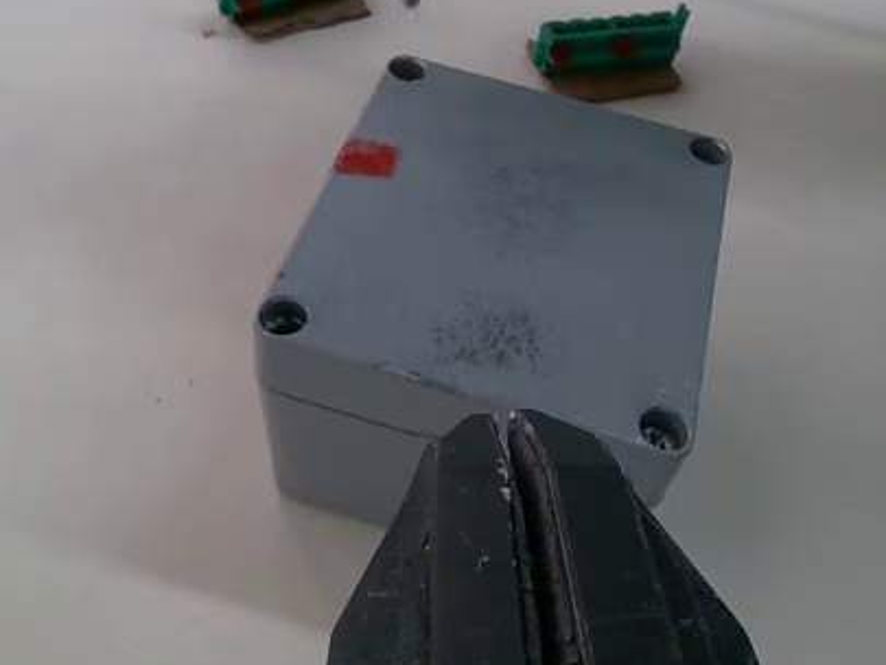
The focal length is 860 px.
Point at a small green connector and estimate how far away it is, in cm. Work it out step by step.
Position in the image: (646, 40)
Endpoints: (532, 54), (681, 35)
Size in the image = √((681 − 532)² + (54 − 35)²) = 150 px
Real size ≈ 4.2 cm
Depth = focal length × real size ÷ size in the image = 860 × 4.2 ÷ 150 = 24.1 cm
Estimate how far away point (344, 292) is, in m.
0.13
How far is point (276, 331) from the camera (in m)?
0.12
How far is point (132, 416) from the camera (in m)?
0.16
